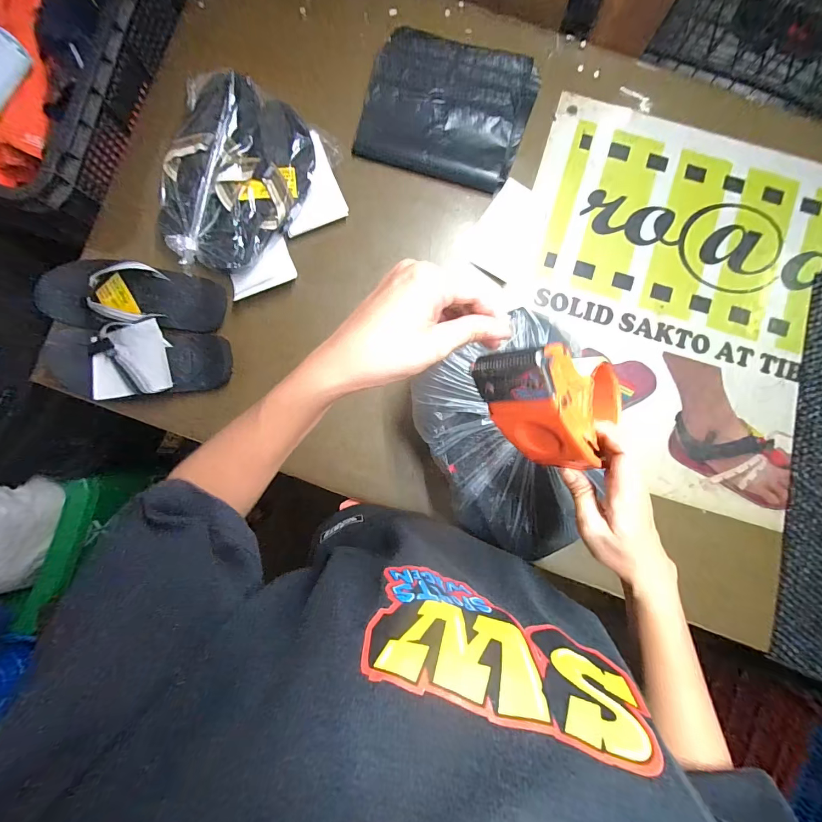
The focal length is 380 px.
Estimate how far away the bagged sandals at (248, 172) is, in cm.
60.8
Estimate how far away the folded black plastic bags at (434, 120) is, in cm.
63.4
